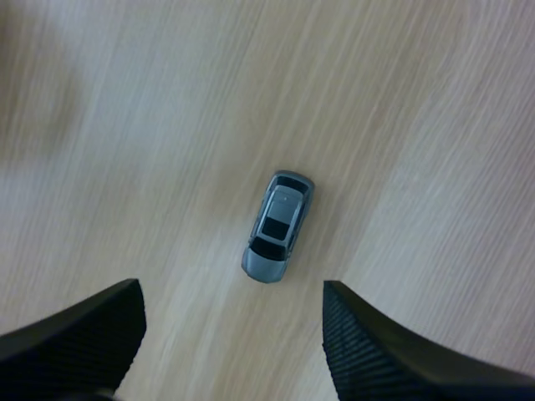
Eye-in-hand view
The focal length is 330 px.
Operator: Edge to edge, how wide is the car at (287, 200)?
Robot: It measures about 0.026 m.
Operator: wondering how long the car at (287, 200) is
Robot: 0.068 m or so.
